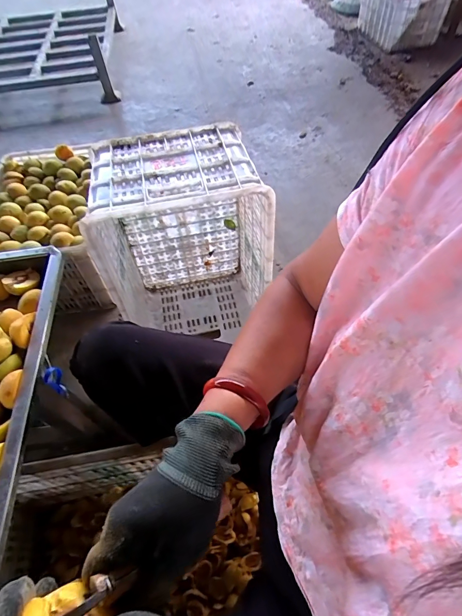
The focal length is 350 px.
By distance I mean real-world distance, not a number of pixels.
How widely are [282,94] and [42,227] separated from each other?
146.5 centimetres

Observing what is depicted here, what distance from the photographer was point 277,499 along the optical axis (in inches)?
15.23

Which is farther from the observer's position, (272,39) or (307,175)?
(272,39)

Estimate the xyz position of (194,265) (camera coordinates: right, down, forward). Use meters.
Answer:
(-0.113, -0.130, 1.090)

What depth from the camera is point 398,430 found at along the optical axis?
0.256 meters

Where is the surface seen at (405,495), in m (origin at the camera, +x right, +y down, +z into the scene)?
(0.111, 0.120, 0.225)

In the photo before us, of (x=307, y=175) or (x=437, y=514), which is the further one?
(x=307, y=175)

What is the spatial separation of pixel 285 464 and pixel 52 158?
118.6 cm

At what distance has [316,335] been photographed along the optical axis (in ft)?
1.099

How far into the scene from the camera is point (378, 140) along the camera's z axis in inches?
62.82

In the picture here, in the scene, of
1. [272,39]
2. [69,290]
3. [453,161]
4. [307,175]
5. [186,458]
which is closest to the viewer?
[453,161]

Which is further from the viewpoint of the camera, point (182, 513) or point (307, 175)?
point (307, 175)

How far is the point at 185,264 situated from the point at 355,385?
85.3cm

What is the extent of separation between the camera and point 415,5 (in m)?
2.087

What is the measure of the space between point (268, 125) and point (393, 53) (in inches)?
42.91

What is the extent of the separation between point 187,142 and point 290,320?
1.837ft

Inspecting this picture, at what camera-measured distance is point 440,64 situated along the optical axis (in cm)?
205.3

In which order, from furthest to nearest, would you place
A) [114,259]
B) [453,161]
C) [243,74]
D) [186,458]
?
[243,74]
[114,259]
[186,458]
[453,161]

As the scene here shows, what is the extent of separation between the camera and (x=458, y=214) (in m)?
0.204

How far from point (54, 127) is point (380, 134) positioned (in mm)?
1511

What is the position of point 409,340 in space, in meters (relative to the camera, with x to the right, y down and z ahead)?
(0.122, 0.022, 0.241)

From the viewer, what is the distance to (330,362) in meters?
0.297

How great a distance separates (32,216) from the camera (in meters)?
0.995
